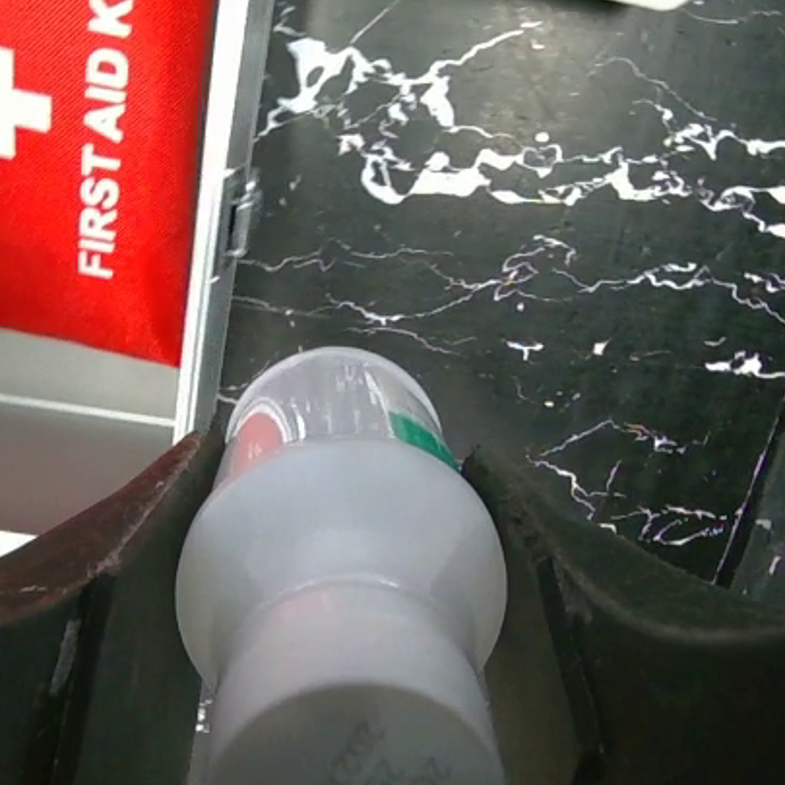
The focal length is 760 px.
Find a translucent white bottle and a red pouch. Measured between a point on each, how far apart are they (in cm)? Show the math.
Translucent white bottle: at (340, 586), depth ≈ 8.2 cm
Red pouch: at (22, 31), depth ≈ 24.6 cm
Difference in the image plane ≈ 16.9 cm
Depth difference = 24.6 - 8.2 = 16.4 cm
Straight-line distance = √(difference in the image plane² + depth difference²) = √(16.9² + 16.4²) = 23.5 cm
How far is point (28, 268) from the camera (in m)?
0.288
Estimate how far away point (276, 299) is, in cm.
32.8
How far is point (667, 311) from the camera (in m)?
0.340
